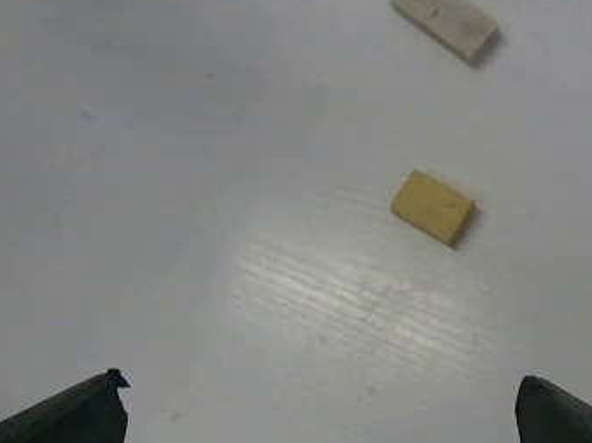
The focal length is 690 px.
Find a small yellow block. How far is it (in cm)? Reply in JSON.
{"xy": [428, 205], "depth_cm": 30.5}
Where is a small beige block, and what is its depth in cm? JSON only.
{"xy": [424, 0], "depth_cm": 32.3}
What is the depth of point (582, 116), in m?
0.30
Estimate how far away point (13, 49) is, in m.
0.40
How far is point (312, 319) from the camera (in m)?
0.32
